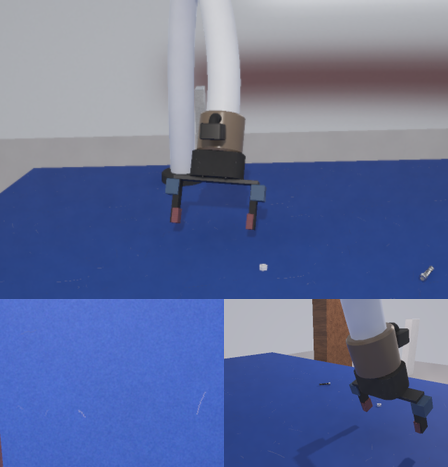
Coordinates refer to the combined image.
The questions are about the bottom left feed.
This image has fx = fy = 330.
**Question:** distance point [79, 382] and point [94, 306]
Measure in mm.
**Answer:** I'd say 39 mm.

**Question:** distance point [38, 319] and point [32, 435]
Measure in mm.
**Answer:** I'd say 56 mm.

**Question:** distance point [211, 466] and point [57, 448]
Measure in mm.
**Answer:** I'd say 70 mm.

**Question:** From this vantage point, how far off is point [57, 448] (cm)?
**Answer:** Close to 15.4 cm.

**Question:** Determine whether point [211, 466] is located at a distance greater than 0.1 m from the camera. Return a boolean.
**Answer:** true

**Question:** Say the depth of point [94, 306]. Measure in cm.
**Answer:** Looks like 16.6 cm.

